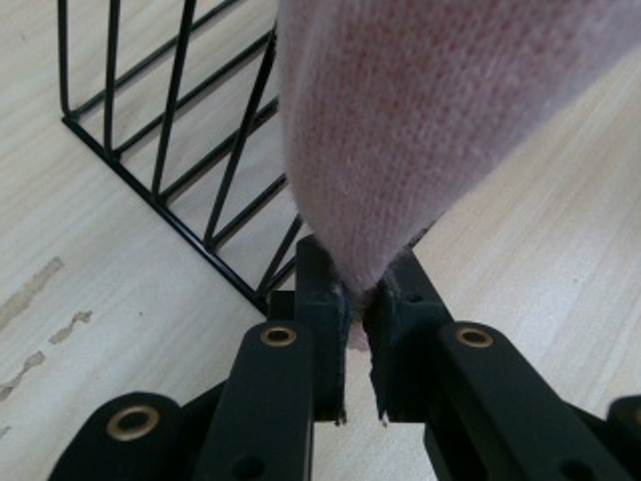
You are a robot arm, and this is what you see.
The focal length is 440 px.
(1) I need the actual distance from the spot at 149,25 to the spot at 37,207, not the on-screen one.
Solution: 11.4 centimetres.
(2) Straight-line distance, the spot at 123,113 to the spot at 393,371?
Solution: 19.1 centimetres.
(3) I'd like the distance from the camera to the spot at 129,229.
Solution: 19.0 centimetres.
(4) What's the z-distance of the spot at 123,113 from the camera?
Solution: 21.1 centimetres.
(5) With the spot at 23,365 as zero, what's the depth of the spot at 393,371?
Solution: -8.6 centimetres.
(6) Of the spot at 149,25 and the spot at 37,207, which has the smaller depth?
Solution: The spot at 37,207.
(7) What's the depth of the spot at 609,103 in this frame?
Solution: 23.6 centimetres.
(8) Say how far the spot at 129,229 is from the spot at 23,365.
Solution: 6.7 centimetres.
